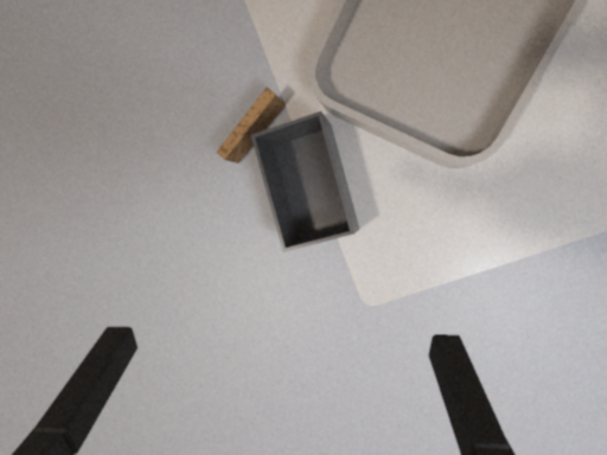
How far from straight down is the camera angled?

13 deg.

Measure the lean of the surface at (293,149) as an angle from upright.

90 deg.

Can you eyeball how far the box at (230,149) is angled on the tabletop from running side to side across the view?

48 deg.

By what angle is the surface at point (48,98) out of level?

0 deg.

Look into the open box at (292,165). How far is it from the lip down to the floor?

1.9 inches.

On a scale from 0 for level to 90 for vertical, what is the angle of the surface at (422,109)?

0 deg.

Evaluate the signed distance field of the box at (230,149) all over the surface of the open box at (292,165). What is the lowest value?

0.5 inches.

